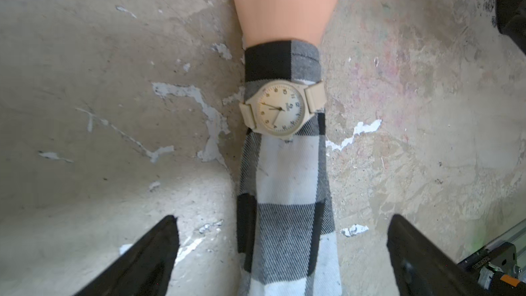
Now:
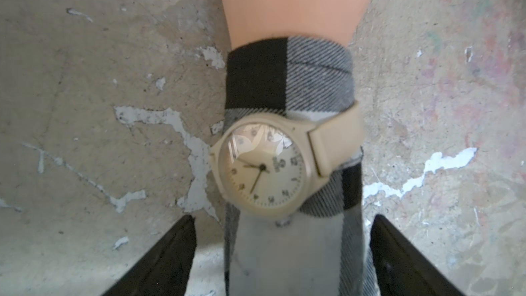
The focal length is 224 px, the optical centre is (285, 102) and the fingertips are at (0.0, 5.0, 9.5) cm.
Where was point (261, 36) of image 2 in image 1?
[273, 39]
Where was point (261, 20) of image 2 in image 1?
[272, 30]
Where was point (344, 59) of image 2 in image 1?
[318, 55]
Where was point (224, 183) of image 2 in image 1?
[255, 120]
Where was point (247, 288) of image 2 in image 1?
[269, 183]
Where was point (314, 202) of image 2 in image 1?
[306, 127]
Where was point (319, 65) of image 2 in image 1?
[307, 56]
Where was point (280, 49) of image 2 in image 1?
[287, 46]
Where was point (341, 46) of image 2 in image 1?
[316, 48]
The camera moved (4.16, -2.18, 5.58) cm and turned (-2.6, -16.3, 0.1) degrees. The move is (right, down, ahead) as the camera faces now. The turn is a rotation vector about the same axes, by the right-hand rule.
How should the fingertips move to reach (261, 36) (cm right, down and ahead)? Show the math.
Match in image 1: (273, 39)
Lens distortion: small
Without the rotation = (273, 39) rotated by (2.6, 16.3, -0.1) degrees = (338, 26)
Parallax in x = 338 - 261 = 77 px
Pixels from centre = 338 - 285 = 53 px
Depth = (focal length * move right - pixels from centre * move ahead) / parallax = (224 * 4.16 - 53 * 5.58) / 77 = (931.84 - 295.74) / 77 = 636.1 / 77 = 8.3 cm
Right of the camera = (x - centre x) * depth / focal length = (261 - 285) * 8.3 / 224 = -0.9 cm
Down from the camera = (y - centre y) * depth / focal length = (36 - 102) * 8.3 / 224 = -2.4 cm
From the fingertips = (right, down, depth) - fingertips = (-0.9, -2.4, 8.3) - (0.0, 5.0, 9.5) = (-0.9, -7.4, -1.2) cm
Between the fingers? no
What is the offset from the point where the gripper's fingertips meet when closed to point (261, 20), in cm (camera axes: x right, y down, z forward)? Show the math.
Match in image 1: (272, 30)
Lens distortion: small
Without the rotation = (272, 30) rotated by (2.6, 16.3, -0.1) degrees = (337, 17)
Parallax in x = 337 - 261 = 76 px
Pixels from centre = 337 - 285 = 52 px
Depth = (focal length * move right - pixels from centre * move ahead) / parallax = (224 * 4.16 - 52 * 5.58) / 76 = (931.84 - 290.16) / 76 = 641.68 / 76 = 8.4 cm
Right of the camera: about -0.9 cm
Down from the camera: about -2.9 cm
From the fingertips = (right, down, depth) - fingertips = (-0.9, -2.9, 8.4) - (0.0, 5.0, 9.5) = (-0.9, -7.9, -1.1) cm
Between the fingers? no
